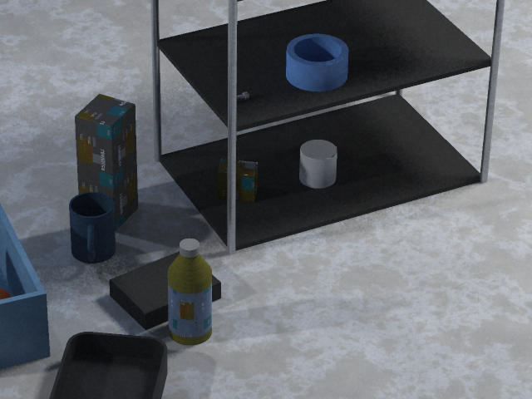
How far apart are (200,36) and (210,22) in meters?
0.51

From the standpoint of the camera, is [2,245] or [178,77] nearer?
[2,245]

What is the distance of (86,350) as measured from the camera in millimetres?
2915

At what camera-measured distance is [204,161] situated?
10.931ft

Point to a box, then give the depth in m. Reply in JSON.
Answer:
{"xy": [108, 153], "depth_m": 3.090}

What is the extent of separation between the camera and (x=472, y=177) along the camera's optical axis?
330.5 centimetres

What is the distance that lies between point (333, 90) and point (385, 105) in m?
0.41

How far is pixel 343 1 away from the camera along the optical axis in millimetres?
3327

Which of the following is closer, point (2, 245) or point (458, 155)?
point (2, 245)

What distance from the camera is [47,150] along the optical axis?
336.7 cm

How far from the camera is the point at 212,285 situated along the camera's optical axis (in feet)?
9.88

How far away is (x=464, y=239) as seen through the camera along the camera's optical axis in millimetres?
3173

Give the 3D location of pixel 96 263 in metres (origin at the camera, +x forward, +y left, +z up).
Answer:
(3.107, 0.271, -0.101)

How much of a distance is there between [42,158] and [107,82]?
0.27m

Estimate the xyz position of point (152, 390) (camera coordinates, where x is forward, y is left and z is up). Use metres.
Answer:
(2.854, 0.166, -0.279)

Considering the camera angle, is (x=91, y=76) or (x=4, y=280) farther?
(x=91, y=76)

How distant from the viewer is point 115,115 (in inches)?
121.36

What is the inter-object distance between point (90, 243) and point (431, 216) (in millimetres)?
580
